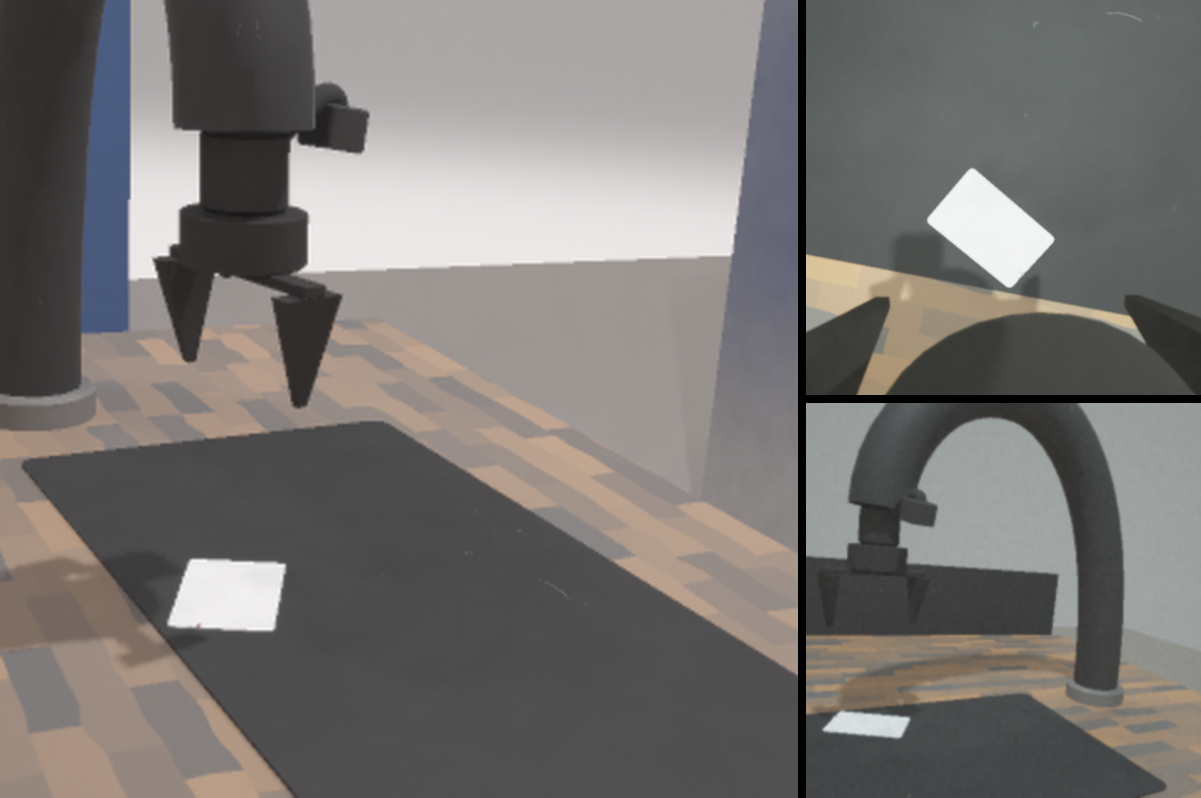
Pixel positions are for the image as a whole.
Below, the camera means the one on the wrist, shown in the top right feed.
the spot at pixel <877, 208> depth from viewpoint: 229 millimetres
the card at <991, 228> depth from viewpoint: 237 millimetres
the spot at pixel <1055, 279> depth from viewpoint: 249 millimetres
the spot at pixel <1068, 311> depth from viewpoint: 256 millimetres
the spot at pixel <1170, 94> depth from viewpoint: 233 millimetres
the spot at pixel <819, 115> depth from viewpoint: 216 millimetres
